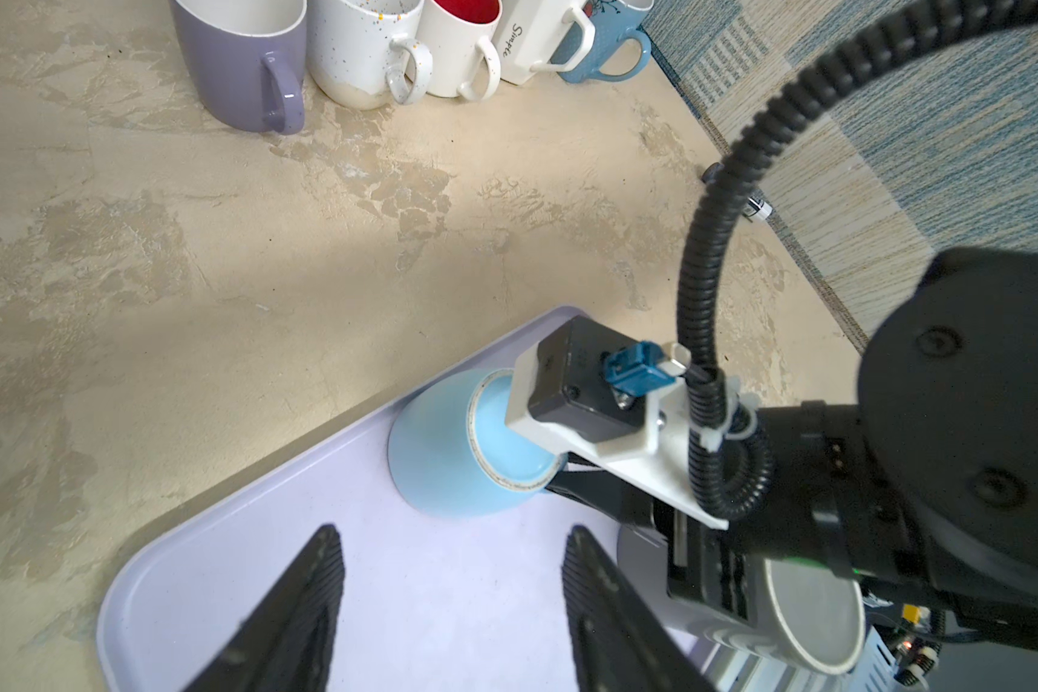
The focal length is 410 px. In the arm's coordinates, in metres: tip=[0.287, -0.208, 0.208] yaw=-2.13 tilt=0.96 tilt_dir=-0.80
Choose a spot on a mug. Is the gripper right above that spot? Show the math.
Mug: pixel (236, 7)
Going straight down, the gripper lands at: (354, 539)
Error right in the image ≈ -0.132 m
Error up in the image ≈ 0.345 m
Image right, in the arm's axes = (cos(yaw), sin(yaw)) = (cos(-2.13), sin(-2.13)) = (-0.531, -0.848)
Image up, in the arm's axes = (-sin(yaw), cos(yaw)) = (0.848, -0.531)
Move = error right · image right + error up · image up = -0.132 · (-0.531, -0.848) + 0.345 · (0.848, -0.531) = (0.363, -0.071) m
New position = tip + move = (0.287, -0.208) + (0.363, -0.071) = (0.650, -0.279) m
Length of the move = √(0.363² + (-0.071)²) = 0.370 m
Lined up (within 0.02 m)? 0.370 ≥ 0.02, so no
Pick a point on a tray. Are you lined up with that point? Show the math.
Tray: pixel (450, 607)
Going straight down, the gripper lands at: (354, 539)
Error right in the image ≈ 0.065 m
Error up in the image ≈ -0.038 m
Image right, in the arm's axes = (cos(yaw), sin(yaw)) = (cos(-2.13), sin(-2.13)) = (-0.531, -0.848)
Image up, in the arm's axes = (-sin(yaw), cos(yaw)) = (0.848, -0.531)
Move = error right · image right + error up · image up = 0.065 · (-0.531, -0.848) + (-0.038) · (0.848, -0.531) = (-0.067, -0.035) m
New position = tip + move = (0.287, -0.208) + (-0.067, -0.035) = (0.220, -0.243) m
Length of the move = √((-0.067)² + (-0.035)²) = 0.076 m
Lined up (within 0.02 m)? 0.076 ≥ 0.02, so no
